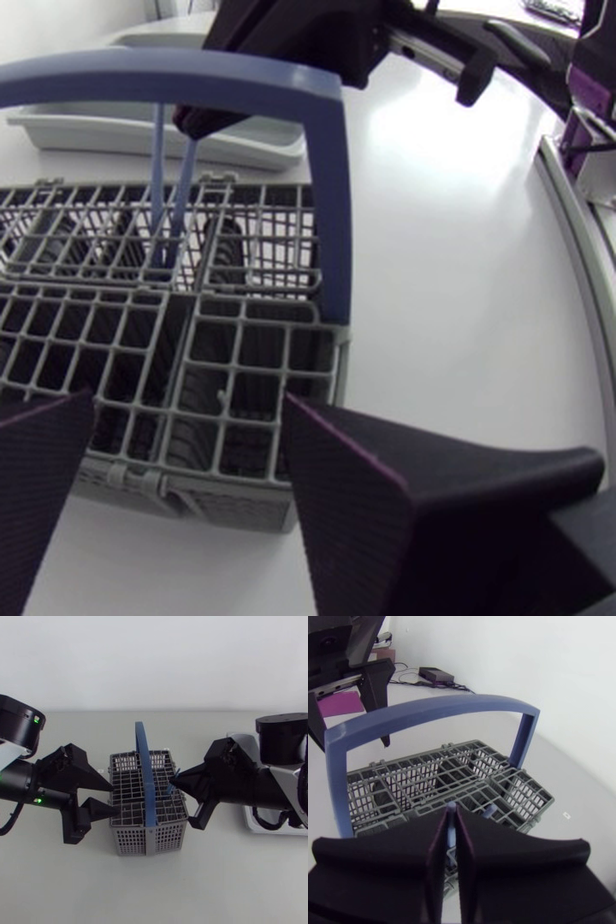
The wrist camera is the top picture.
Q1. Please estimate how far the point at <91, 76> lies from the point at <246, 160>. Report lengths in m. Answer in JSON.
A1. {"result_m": 0.322}

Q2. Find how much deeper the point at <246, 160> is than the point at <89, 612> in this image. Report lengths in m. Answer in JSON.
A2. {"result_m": 0.217}

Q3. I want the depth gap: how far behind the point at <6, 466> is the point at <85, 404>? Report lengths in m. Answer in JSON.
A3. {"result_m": 0.040}

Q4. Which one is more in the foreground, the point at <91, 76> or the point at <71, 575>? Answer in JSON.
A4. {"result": "point at <91, 76>"}

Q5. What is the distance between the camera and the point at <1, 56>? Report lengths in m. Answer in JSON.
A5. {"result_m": 0.581}

